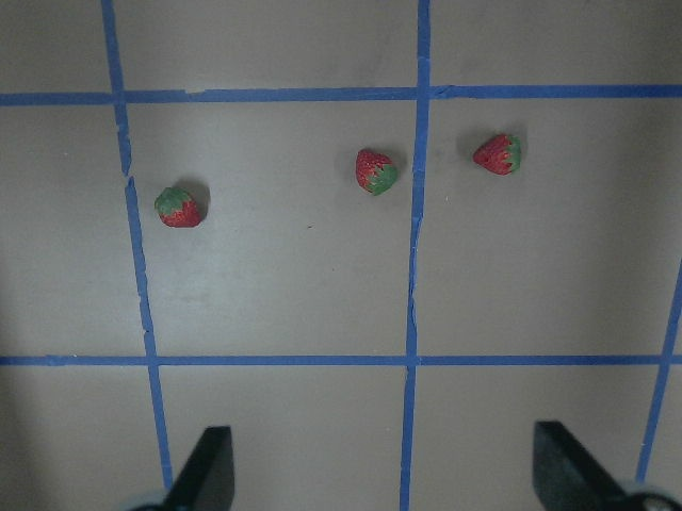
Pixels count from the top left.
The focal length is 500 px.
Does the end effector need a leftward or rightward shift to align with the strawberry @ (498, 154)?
Right
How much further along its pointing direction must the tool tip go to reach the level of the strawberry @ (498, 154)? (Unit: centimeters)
Approx. 23.5 centimeters
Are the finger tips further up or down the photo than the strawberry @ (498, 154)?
Down
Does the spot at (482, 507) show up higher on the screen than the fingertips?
No
